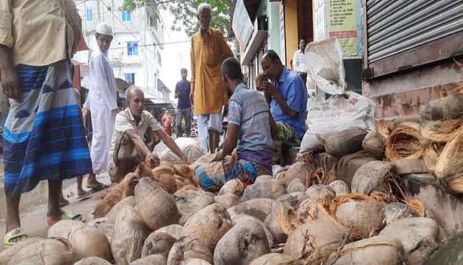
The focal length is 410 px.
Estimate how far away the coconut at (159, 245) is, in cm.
218.0
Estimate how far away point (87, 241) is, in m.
2.46
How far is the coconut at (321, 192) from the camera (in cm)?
262.8
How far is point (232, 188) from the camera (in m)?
3.64
